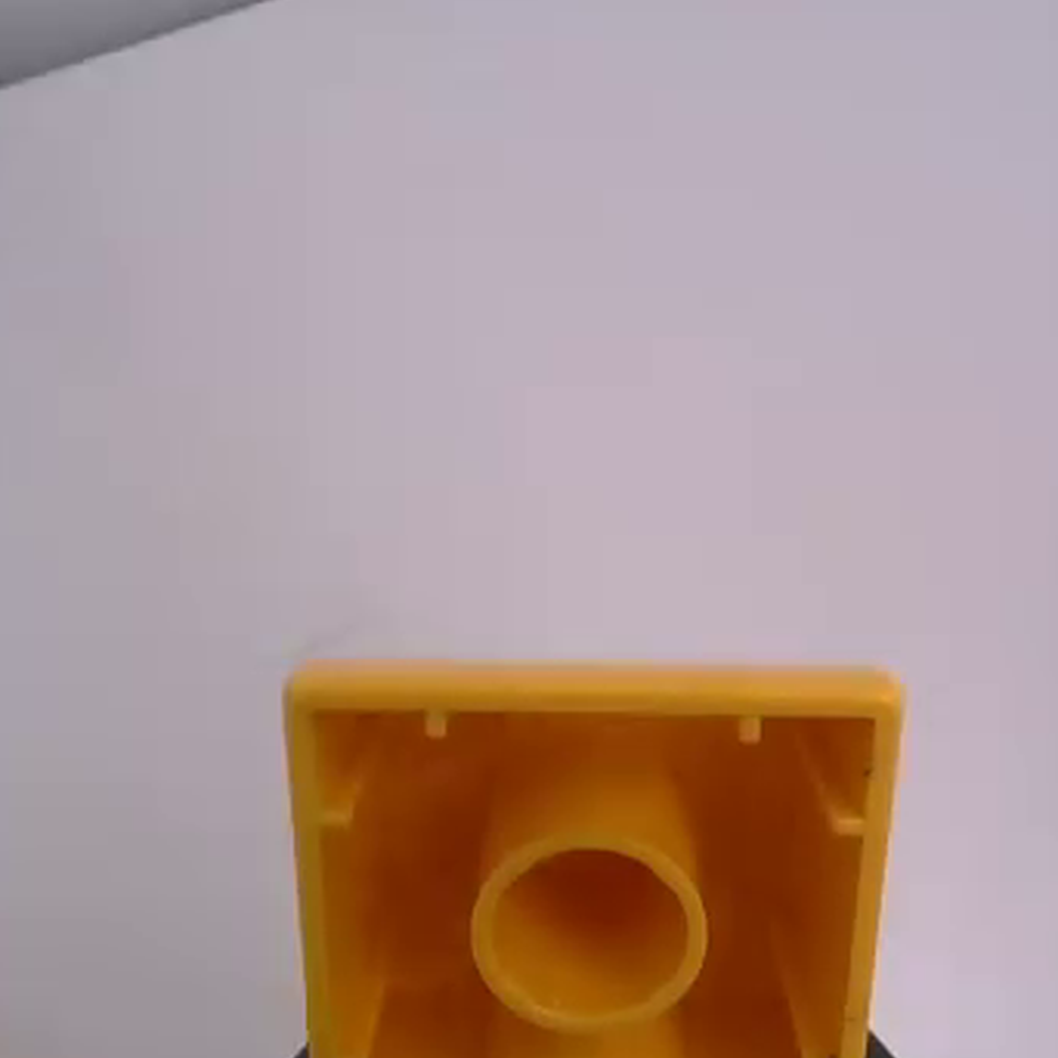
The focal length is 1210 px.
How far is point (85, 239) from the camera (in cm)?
31.3
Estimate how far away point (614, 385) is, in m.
0.321
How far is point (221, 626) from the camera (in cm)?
28.4
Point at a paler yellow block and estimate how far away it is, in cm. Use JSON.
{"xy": [592, 883], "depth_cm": 8.2}
